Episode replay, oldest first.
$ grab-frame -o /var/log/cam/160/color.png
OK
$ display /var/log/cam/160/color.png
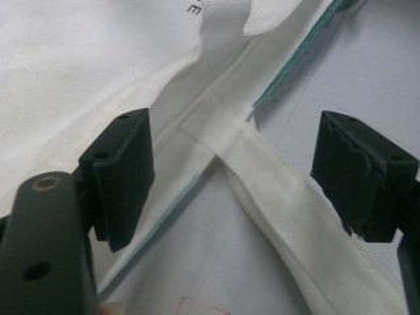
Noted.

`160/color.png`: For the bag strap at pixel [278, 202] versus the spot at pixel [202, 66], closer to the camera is the bag strap at pixel [278, 202].
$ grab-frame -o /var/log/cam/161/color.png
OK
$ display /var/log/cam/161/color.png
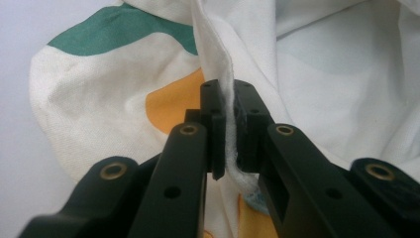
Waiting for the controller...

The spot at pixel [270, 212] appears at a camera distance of 79mm.
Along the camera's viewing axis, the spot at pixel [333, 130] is 161mm out.
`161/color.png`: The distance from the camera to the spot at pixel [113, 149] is 130mm.
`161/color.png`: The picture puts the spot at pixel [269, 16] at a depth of 163mm.
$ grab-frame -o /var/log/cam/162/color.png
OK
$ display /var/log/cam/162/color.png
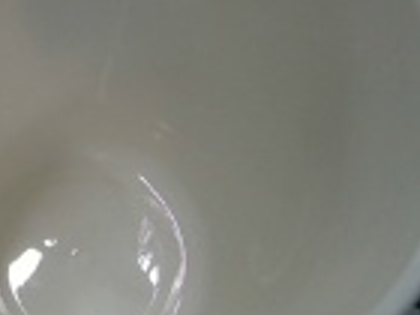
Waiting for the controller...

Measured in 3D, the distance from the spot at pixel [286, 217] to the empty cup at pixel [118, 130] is 40mm.
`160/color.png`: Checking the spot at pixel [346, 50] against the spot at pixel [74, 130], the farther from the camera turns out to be the spot at pixel [346, 50].
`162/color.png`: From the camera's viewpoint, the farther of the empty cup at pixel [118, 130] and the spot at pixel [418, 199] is the empty cup at pixel [118, 130].
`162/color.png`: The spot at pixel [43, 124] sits 126mm from the camera.
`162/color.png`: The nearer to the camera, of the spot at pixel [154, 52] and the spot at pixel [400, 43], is the spot at pixel [400, 43].
